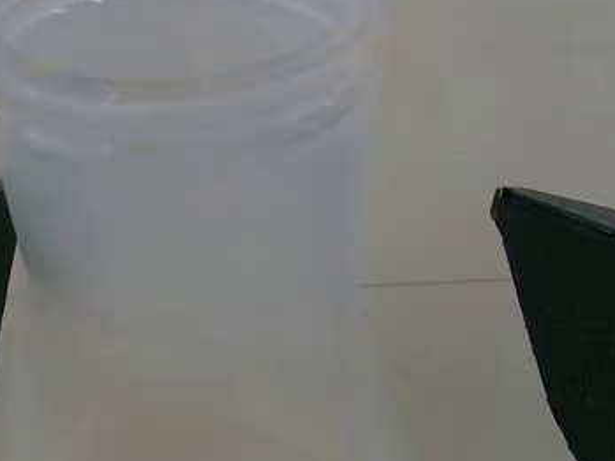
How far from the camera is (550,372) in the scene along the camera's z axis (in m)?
0.092

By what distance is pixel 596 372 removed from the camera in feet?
0.269

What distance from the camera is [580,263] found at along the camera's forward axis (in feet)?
0.281

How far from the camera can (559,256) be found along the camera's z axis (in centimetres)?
9.0

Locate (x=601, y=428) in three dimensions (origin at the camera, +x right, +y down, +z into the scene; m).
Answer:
(0.031, 0.021, 0.081)

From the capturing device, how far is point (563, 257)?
89mm

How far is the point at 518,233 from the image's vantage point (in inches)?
3.99

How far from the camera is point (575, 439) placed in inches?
3.40

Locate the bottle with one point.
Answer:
(177,197)

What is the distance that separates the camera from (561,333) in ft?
0.293
